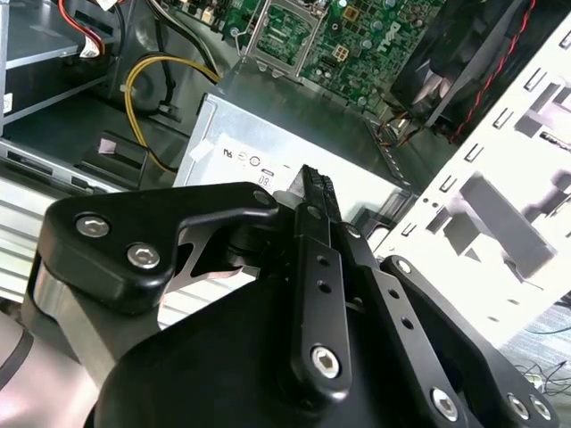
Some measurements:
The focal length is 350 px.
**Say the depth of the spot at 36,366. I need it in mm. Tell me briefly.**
Somewhere near 392mm.

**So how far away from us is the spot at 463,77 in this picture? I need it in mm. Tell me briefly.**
The spot at 463,77 sits about 188mm away.

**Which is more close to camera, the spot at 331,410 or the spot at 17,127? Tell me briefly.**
That's the spot at 331,410.

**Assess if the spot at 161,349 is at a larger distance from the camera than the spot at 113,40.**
Nope

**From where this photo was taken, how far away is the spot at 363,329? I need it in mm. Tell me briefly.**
It's about 86mm away.

